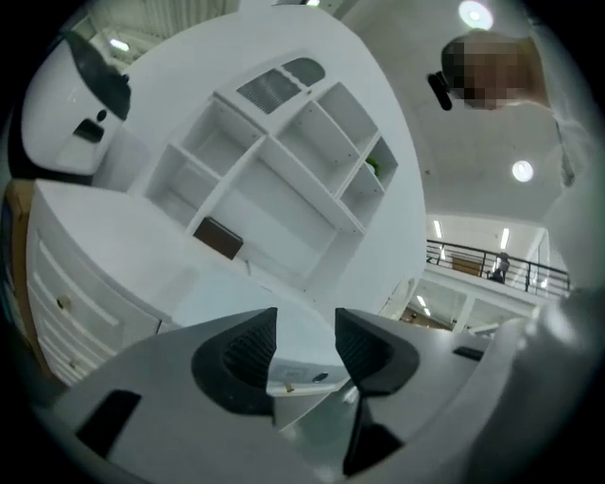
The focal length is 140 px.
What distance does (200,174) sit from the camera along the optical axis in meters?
0.568

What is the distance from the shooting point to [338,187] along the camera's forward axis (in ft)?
2.149

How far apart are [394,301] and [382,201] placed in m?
1.371

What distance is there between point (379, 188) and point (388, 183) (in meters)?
0.102

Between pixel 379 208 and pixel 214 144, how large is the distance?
97.0 cm

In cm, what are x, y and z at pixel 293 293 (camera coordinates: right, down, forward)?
(-5.8, 28.2, 75.1)

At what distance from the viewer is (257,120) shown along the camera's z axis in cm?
42.4

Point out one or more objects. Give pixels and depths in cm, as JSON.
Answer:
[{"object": "small dark box", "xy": [218, 239], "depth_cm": 54.7}]

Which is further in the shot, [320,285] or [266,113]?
[320,285]

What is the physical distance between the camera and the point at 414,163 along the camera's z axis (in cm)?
137.8

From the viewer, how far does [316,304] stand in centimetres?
74.1

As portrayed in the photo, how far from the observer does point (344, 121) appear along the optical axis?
2.558 ft

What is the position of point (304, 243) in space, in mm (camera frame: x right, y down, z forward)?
(4, 10, 889)

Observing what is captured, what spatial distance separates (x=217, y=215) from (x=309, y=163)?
1.952 feet

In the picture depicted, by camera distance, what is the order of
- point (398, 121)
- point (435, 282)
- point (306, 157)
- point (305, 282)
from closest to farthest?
point (306, 157)
point (305, 282)
point (398, 121)
point (435, 282)

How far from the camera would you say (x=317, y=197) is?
0.723m

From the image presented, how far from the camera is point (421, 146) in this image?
8.829ft

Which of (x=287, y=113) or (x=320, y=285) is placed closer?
(x=287, y=113)
